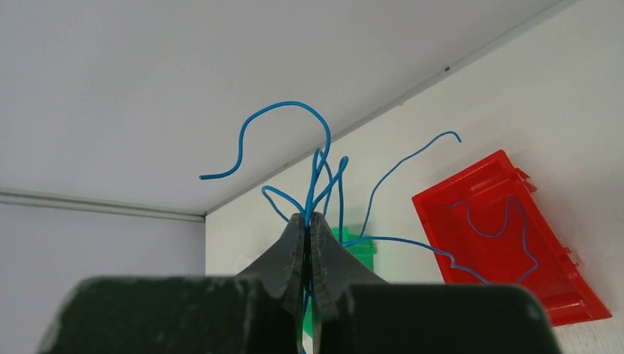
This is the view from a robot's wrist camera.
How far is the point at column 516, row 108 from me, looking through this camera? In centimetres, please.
Somewhere near 42.2cm.
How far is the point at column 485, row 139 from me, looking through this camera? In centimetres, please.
Somewhere near 44.2cm.
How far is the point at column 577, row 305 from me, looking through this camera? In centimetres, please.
Somewhere near 30.7cm.
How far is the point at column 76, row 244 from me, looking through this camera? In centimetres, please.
Somewhere near 80.0cm.
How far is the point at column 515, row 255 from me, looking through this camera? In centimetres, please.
Somewhere near 38.7cm.
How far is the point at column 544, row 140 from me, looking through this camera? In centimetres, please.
Somewhere near 39.2cm.
